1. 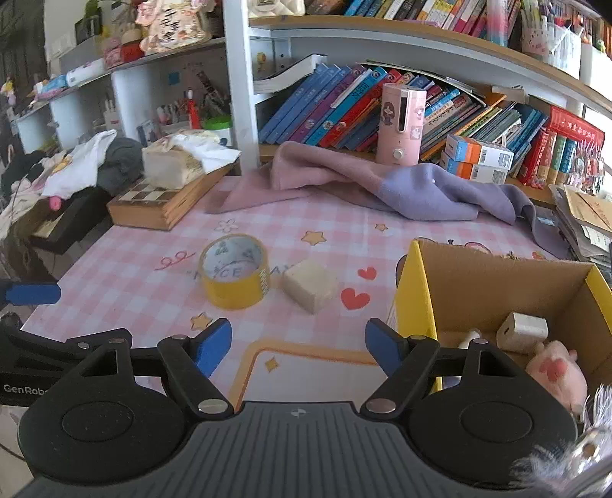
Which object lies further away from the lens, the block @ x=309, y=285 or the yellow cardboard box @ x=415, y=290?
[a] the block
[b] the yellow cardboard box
a
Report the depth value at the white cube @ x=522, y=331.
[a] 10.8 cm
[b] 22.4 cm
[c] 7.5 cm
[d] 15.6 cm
b
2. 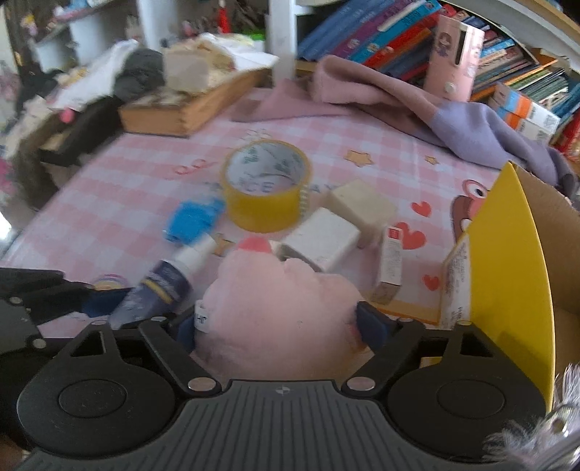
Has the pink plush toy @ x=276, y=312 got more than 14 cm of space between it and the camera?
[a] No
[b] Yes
a
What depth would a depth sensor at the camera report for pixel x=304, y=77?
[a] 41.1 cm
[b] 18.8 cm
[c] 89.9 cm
a
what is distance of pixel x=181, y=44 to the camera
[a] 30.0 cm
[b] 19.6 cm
a
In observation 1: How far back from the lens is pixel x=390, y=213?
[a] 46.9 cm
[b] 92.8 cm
a
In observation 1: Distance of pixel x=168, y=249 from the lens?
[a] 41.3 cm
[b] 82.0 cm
a
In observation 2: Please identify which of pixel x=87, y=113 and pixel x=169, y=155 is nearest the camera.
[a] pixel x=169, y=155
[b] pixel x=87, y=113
a
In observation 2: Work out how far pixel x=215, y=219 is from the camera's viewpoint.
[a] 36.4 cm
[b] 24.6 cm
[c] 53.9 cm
b
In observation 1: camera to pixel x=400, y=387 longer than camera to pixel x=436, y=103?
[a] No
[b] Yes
a
